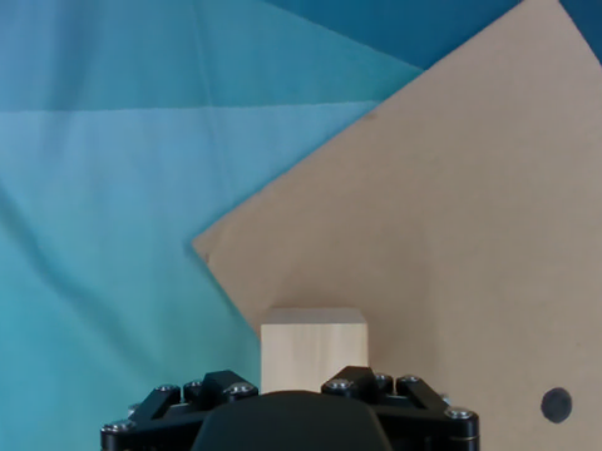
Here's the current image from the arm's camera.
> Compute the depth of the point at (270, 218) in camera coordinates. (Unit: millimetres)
Close to 372 millimetres.
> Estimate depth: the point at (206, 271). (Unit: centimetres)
Somewhere near 37.3 centimetres.
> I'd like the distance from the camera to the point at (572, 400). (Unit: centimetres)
37.3 centimetres or so.
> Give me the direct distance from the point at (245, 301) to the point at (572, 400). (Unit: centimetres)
Estimated: 22.4 centimetres.
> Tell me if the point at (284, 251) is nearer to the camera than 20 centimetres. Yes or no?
No
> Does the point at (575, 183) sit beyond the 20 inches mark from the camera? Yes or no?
No
